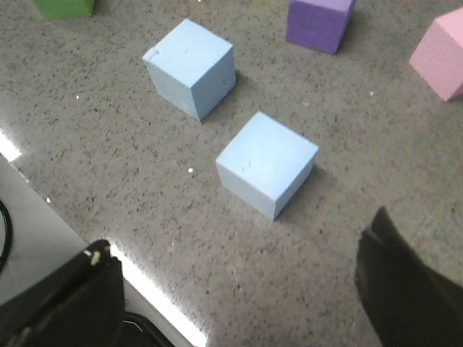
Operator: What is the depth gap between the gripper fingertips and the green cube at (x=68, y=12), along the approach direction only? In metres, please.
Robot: 0.366 metres
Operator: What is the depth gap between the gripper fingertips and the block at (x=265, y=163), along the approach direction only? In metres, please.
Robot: 0.162 metres
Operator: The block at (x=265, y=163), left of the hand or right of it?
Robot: right
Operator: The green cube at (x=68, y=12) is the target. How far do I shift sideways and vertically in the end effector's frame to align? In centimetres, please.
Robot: 19.8 centimetres to the left, 9.1 centimetres up
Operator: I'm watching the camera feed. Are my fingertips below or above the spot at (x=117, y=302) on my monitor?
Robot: above
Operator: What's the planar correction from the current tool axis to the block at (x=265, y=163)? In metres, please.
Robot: 0.024 metres to the right, 0.025 metres down
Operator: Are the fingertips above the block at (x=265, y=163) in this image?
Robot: no
